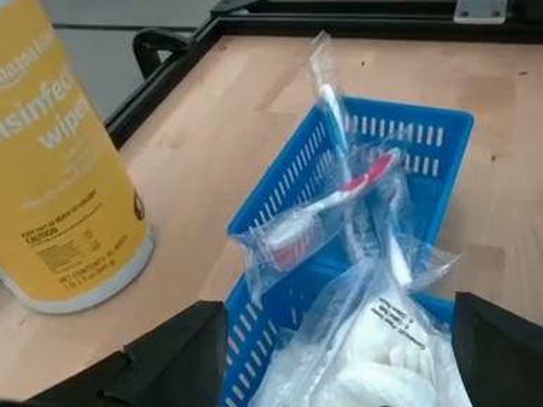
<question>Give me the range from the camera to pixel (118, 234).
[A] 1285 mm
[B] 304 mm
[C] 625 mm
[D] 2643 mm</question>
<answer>[B] 304 mm</answer>
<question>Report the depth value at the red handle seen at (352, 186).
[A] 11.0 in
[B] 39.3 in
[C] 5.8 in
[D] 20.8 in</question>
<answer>[A] 11.0 in</answer>
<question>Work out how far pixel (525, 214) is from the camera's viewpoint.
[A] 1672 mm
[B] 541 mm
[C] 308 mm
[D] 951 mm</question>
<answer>[C] 308 mm</answer>
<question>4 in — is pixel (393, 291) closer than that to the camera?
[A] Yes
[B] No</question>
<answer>[B] No</answer>
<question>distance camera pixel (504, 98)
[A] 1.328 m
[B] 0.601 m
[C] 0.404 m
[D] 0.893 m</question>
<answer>[C] 0.404 m</answer>
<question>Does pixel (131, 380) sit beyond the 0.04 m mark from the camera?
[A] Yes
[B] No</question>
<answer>[A] Yes</answer>
